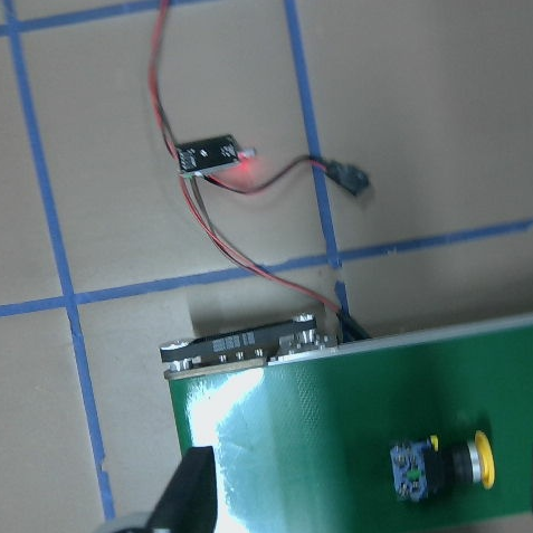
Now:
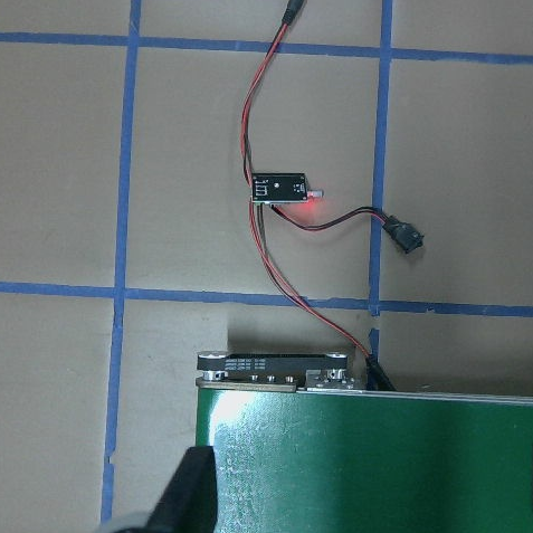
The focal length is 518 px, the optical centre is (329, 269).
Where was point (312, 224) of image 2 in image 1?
[251, 186]
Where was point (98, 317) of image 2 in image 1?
[55, 330]
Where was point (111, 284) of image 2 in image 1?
[58, 293]
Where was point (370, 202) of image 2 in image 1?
[307, 150]
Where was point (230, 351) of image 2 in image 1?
[196, 336]
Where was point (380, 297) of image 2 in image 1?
[338, 248]
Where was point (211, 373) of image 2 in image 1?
[178, 363]
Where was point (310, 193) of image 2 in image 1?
[241, 154]
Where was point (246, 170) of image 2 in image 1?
[168, 143]
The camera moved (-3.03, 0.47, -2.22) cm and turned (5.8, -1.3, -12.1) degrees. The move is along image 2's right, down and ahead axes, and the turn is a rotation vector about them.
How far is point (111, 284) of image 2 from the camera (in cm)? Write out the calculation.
Match in image 1: (58, 293)
Lens distortion: small
Without the rotation = (58, 293) rotated by (-5.8, 1.3, 12.1) degrees = (67, 289)
Shift in x = 67 − 111 = -44 px
Pixels from centre = 67 − 329 = -262 px
Depth = (focal length × move right − pixels from centre × move ahead) ÷ shift = (518 × (-3.03) − (-262) × (-2.22)) ÷ (-44) = (-1569.54 − 581.64) ÷ (-44) = -2151.18 ÷ (-44) = 48.9 cm
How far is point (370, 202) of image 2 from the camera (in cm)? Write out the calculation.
Match in image 1: (307, 150)
Lens distortion: small
Without the rotation = (307, 150) rotated by (-5.8, 1.3, 12.1) degrees = (338, 203)
Shift in x = 338 − 370 = -32 px
Pixels from centre = 338 − 329 = 9 px
Depth = (focal length × move right − pixels from centre × move ahead) ÷ shift = (518 × (-3.03) − 9 × (-2.22)) ÷ (-32) = (-1569.54 − (-19.98)) ÷ (-32) = -1549.56 ÷ (-32) = 48.4 cm
